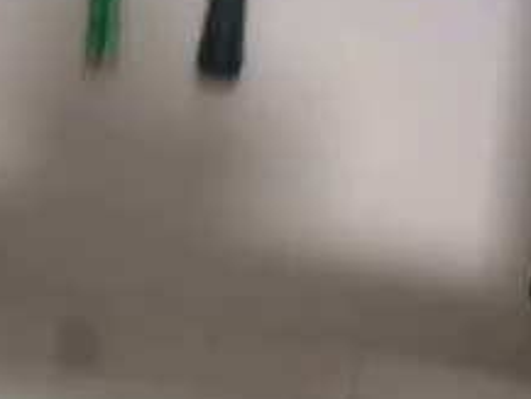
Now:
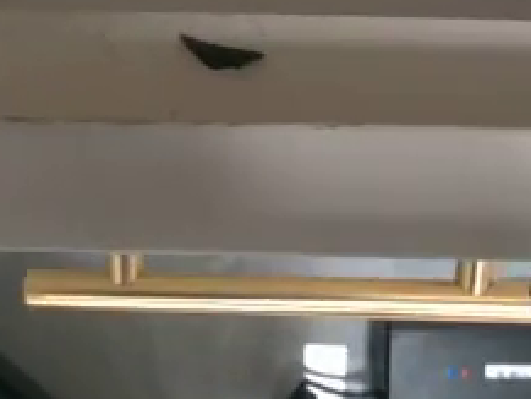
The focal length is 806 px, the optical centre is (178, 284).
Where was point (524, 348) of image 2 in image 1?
out of view
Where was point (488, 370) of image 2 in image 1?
out of view
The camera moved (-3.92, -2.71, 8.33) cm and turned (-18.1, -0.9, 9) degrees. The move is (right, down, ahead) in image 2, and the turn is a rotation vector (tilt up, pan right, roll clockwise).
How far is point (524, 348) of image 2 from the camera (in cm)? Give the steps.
Match in image 1: out of view, so can't triangulate
Depth by eye ≈ 66.9 cm
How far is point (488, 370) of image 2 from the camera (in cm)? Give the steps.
Match in image 1: out of view, so can't triangulate
Depth by eye ≈ 67.9 cm
